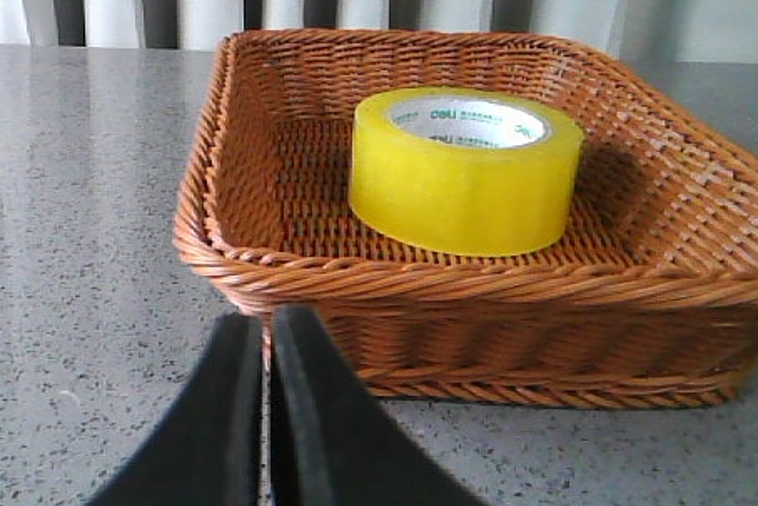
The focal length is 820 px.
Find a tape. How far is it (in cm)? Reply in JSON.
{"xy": [459, 171], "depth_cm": 36.5}
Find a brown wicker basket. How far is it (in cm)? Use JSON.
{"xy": [665, 308], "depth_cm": 25.0}
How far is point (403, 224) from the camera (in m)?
0.387
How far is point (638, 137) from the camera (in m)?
0.430
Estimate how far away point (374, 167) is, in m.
0.393
